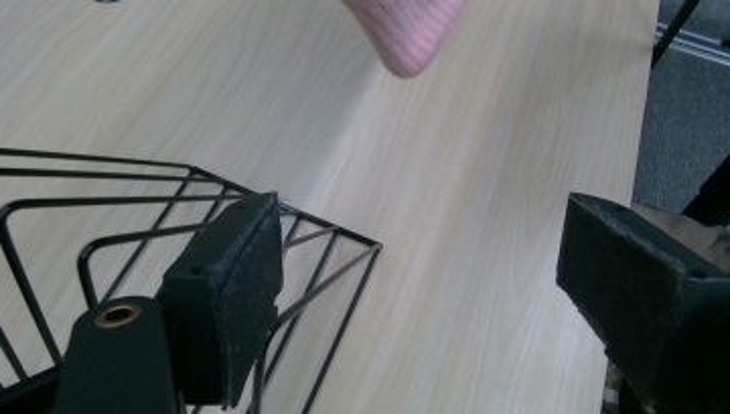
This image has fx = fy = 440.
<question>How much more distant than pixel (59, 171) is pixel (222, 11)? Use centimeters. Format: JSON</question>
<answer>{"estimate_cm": 8.6}</answer>
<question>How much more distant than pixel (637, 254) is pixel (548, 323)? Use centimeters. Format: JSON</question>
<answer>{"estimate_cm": 22.9}</answer>
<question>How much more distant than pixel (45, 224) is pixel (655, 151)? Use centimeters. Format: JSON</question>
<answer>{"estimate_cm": 82.8}</answer>
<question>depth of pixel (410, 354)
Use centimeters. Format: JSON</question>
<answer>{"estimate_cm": 29.7}</answer>
